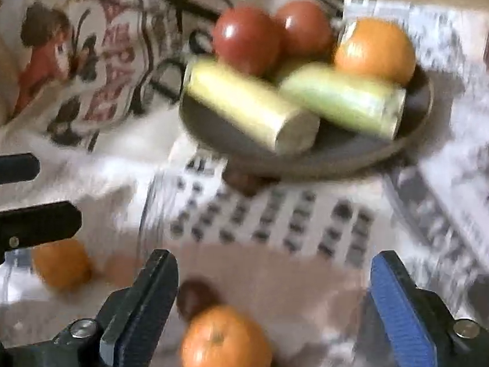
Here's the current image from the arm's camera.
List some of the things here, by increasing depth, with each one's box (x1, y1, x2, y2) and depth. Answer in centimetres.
corn cob: [273, 62, 406, 140], 20.6 cm
corn cob: [184, 58, 320, 156], 21.3 cm
red tomato: [212, 6, 284, 77], 22.1 cm
dark round plate: [179, 68, 434, 178], 22.8 cm
orange tangerine: [334, 18, 416, 86], 23.3 cm

